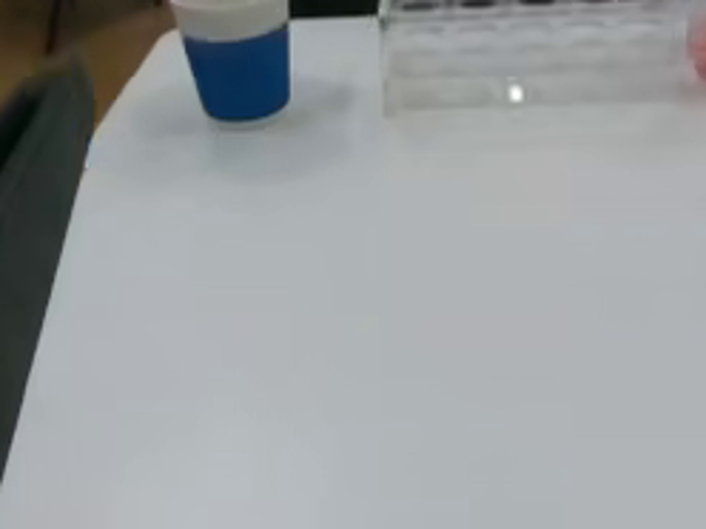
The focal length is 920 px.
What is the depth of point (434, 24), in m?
0.594
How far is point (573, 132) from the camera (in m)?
0.571
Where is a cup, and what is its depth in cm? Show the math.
Pixel: (229, 1)
Edges: (189, 56), (290, 25)
Size in pixels = √((290 - 189)² + (56 - 25)²) = 106 px
True size ≈ 6.6 cm
Distance from the camera = focal length × true size / size in pixels = 920 × 6.6 / 106 = 57.3 cm
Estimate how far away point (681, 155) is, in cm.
53.8
